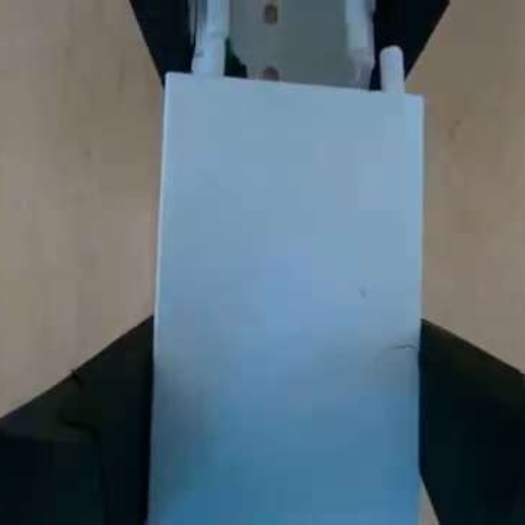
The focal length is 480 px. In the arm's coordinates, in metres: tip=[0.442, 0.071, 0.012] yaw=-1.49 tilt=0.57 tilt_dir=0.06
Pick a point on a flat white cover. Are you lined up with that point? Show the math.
Flat white cover: at (289, 263)
Spot straight below the gripper: (285, 345)
Offset right in the picture ~ -0.002 m
Offset up in the picture ~ 0.013 m
Picture right, in the arm's axes = (cos(yaw), sin(yaw)) = (cos(-1.49), sin(-1.49)) = (0.081, -0.997)
Picture up, in the arm's axes = (-sin(yaw), cos(yaw)) = (0.997, 0.081)
Move = offset right * picture right + offset up * picture up = -0.002 * (0.081, -0.997) + 0.013 * (0.997, 0.081) = (0.013, 0.003) m
New position = tip + move = (0.442, 0.071) + (0.013, 0.003) = (0.455, 0.074) m
Length of the move = sqrt(0.013**2 + 0.003**2) = 0.013 m
Lined up (within 0.02 m)? 0.013 < 0.02, so yes
